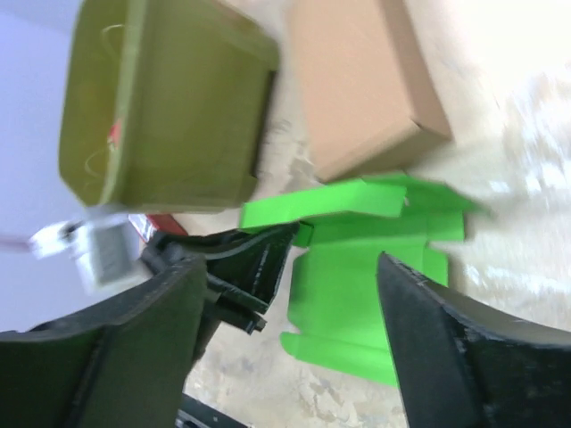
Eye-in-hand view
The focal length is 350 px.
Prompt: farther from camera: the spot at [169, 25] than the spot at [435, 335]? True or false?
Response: true

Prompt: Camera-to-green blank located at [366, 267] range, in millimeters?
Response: about 292 mm

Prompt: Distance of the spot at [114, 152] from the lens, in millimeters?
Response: about 305 mm

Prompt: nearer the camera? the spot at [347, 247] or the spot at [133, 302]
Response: the spot at [133, 302]

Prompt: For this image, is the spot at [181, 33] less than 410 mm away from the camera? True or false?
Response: true

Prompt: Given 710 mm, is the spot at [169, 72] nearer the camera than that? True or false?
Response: true

